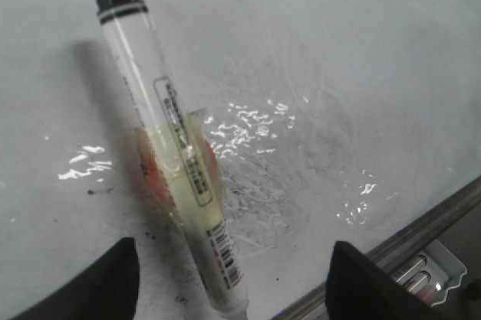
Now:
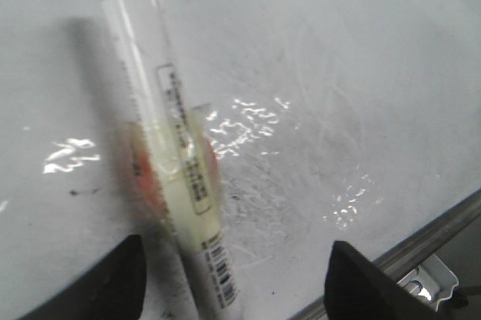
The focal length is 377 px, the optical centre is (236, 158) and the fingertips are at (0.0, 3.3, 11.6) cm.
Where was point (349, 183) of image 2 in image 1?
[344, 176]
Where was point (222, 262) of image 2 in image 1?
[226, 248]
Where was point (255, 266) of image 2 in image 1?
[259, 254]
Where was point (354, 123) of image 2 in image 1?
[345, 120]
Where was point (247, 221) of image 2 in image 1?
[249, 214]
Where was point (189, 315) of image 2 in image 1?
[200, 298]
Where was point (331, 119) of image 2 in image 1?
[323, 117]
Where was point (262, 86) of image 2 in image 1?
[254, 90]
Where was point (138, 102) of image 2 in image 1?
[140, 110]
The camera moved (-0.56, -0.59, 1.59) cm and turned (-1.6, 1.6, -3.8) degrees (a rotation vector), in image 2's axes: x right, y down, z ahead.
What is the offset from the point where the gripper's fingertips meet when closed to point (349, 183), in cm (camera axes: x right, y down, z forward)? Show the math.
Match in image 1: (344, 176)
Lens distortion: small
Corrected for the turn = (344, 176) rotated by (1.6, -1.6, 3.8) degrees = (332, 172)
Disparity in x = 332 - 349 = -17 px
Pixels from centre = 332 - 236 = 96 px
Depth = (focal length * move right - pixels from centre * move ahead) / disparity = (377 * (-0.56) - 96 * 1.59) / (-17) = (-211.12 - 152.64) / (-17) = -363.76 / (-17) = 21.4 cm
Right of the camera = (x - centre x) * depth / focal length = (349 - 236) * 21.4 / 377 = 6.4 cm
Down from the camera = (y - centre y) * depth / focal length = (183 - 158) * 21.4 / 377 = 1.4 cm
Offset = (right, down, depth) - fingertips = (6.4, 1.4, 21.4) - (0.0, 3.3, 11.6) = (6.4, -1.9, 9.8) cm
Would closing now pinch that exact spot? no
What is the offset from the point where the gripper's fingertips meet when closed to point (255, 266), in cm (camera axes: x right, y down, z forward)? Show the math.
Match in image 1: (259, 254)
Lens distortion: small
Corrected for the turn = (259, 254) rotated by (1.6, -1.6, 3.8) degrees = (242, 244)
Disparity in y = 244 - 266 = -22 px
Pixels from centre = 244 - 158 = 86 px
Depth = (focal length * move down - pixels from centre * move ahead) / disparity = (377 * (-0.59) - 86 * 1.59) / (-22) = (-222.43 - 136.74) / (-22) = -359.17 / (-22) = 16.3 cm
Right of the camera = (x - centre x) * depth / focal length = (255 - 236) * 16.3 / 377 = 0.8 cm
Down from the camera = (y - centre y) * depth / focal length = (266 - 158) * 16.3 / 377 = 4.7 cm
Offset = (right, down, depth) - fingertips = (0.8, 4.7, 16.3) - (0.0, 3.3, 11.6) = (0.8, 1.4, 4.7) cm
Would closing now pinch that exact spot? no
